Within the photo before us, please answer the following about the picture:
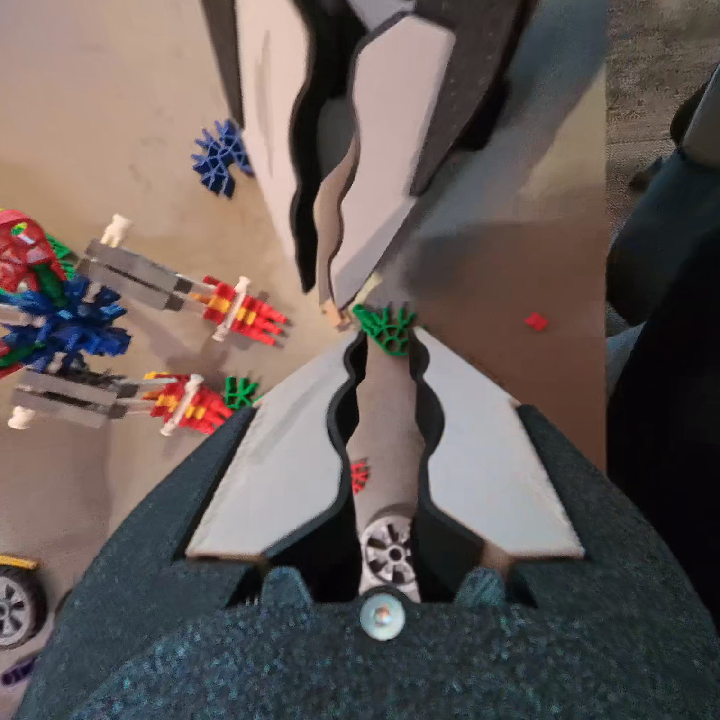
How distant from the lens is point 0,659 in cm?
23.5

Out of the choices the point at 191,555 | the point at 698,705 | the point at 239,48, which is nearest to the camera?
the point at 698,705

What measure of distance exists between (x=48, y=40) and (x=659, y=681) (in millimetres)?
359

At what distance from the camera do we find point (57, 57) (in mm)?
234

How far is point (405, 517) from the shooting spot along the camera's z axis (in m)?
0.185

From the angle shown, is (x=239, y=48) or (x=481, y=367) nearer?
(x=239, y=48)

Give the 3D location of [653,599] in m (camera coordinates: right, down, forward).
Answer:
(0.044, 0.036, 0.052)

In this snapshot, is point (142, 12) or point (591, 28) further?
point (142, 12)

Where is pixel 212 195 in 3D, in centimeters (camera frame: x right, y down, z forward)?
(-7.7, -8.7, 21.5)

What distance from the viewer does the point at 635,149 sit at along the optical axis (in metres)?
1.037

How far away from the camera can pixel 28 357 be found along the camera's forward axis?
0.140m

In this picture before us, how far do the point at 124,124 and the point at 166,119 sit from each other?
0.080ft

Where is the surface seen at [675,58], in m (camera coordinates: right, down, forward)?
(0.883, -0.839, 1.025)

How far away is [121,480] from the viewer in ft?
0.728

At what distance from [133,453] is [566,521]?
0.226m

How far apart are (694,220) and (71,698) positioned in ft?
2.385

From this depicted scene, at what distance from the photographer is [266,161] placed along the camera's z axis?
5.52 inches

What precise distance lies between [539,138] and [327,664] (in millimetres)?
218

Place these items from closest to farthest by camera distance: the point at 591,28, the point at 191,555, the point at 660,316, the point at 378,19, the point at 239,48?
1. the point at 191,555
2. the point at 239,48
3. the point at 378,19
4. the point at 591,28
5. the point at 660,316

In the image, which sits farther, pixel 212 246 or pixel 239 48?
pixel 212 246

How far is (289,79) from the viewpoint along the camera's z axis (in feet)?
0.398

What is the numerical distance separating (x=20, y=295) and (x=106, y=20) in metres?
0.188

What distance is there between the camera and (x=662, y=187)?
0.564 m
